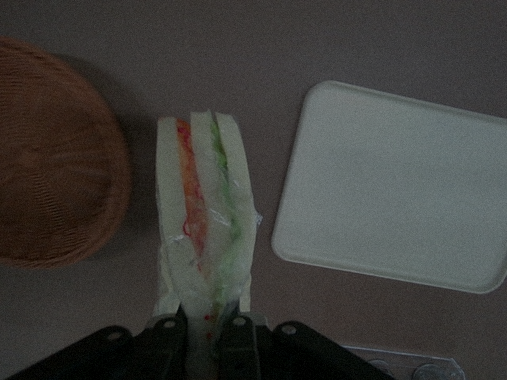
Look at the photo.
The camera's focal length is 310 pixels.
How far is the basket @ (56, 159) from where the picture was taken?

41.8 centimetres

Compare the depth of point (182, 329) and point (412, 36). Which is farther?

Point (412, 36)

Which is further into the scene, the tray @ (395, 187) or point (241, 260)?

The tray @ (395, 187)

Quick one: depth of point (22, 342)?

52.6 centimetres

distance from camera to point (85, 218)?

44.4 centimetres

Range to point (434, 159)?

44.0 centimetres

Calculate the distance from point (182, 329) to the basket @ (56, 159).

40.4 centimetres

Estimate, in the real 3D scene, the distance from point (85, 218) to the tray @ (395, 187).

45.5 centimetres

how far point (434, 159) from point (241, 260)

41.0 centimetres

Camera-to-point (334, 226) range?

46.8 centimetres

